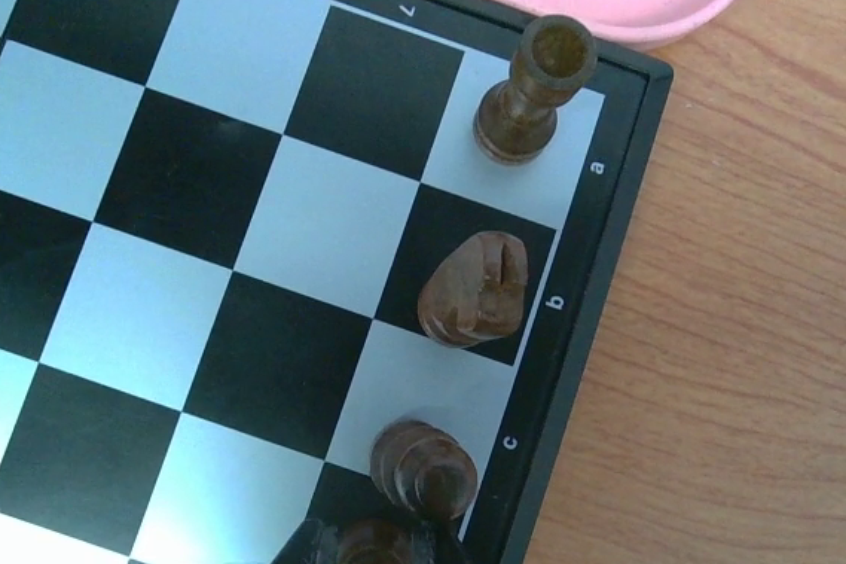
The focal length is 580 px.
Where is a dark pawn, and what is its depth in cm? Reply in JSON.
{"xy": [553, 63], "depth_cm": 10.0}
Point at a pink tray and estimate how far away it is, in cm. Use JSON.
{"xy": [643, 21], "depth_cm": 14.3}
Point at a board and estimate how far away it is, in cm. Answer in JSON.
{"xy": [180, 207], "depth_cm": 12.4}
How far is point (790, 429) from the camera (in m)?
0.143
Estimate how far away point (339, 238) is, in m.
0.125
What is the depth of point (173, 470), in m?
0.121
